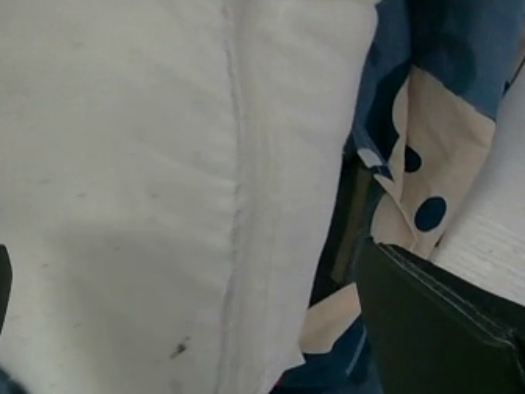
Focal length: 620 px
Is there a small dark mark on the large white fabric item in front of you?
Yes, there is a small dark mark near the lower part of the white fabric.
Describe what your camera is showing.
A large white fabric item with a lengthwise seam fills the left side, with blue and beige patterned cloth, another white item and dark gripper parts beside it.
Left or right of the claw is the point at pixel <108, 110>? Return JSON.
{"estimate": "left"}
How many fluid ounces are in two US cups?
Two US cups hold 16 US fluid ounces.
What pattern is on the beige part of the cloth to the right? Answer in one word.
Dots
